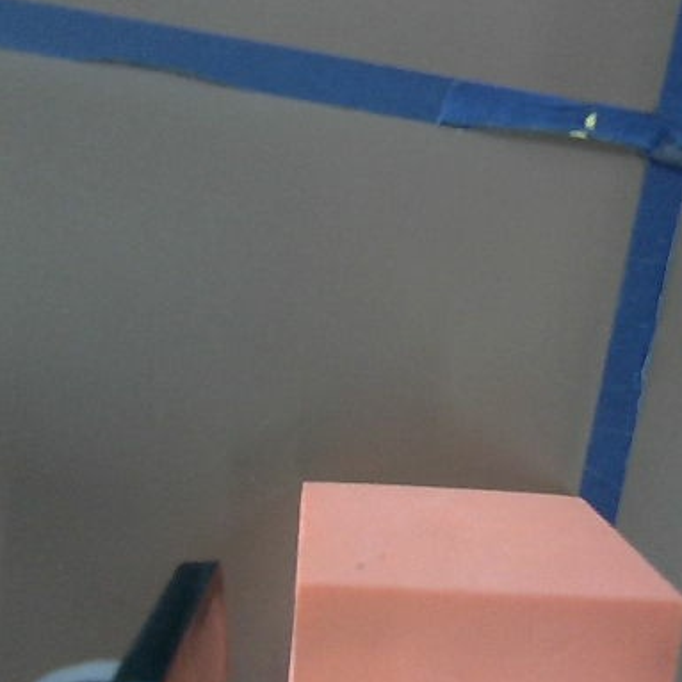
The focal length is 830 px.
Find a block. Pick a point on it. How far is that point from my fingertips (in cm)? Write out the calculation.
Where the fingertips would meet: pixel (471, 584), depth ≈ 15.9 cm
Block: pixel (487, 643), depth ≈ 12.5 cm
Ahead = object depth - fingertip depth = 12.5 - 15.9 = -3.4 cm
Right of the fingertips ≈ 0.0 cm
Down from the fingertips ≈ 0.1 cm
Total distance = √(ahead² + right² + down²) = √((-3.4)² + 0.0² + 0.1²) = 3.4 cm
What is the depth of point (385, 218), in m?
0.17
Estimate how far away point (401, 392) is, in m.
0.18
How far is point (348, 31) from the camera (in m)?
0.17
